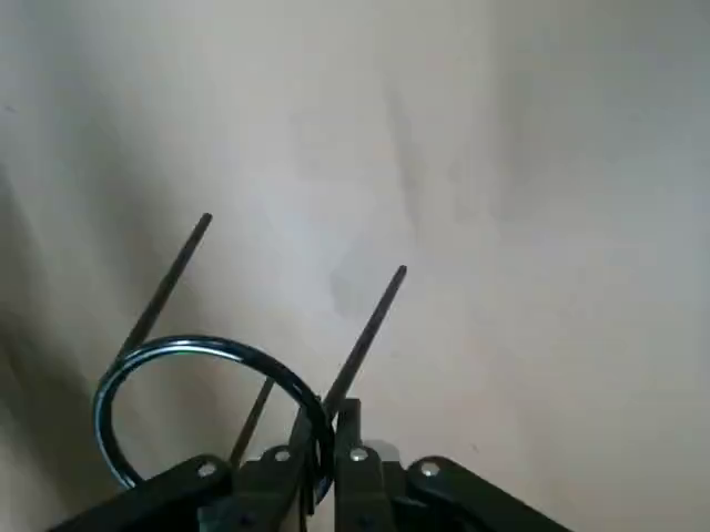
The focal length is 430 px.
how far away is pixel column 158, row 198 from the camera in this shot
around 327 millimetres
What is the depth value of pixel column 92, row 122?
around 316 millimetres
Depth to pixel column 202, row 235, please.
around 326 millimetres
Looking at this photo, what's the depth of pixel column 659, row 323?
around 297 millimetres
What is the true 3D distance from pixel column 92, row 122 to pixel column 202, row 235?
around 115 millimetres
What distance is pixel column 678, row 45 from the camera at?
around 246 millimetres
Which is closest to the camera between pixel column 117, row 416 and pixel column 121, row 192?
pixel column 121, row 192
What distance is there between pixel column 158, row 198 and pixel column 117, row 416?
around 219 millimetres
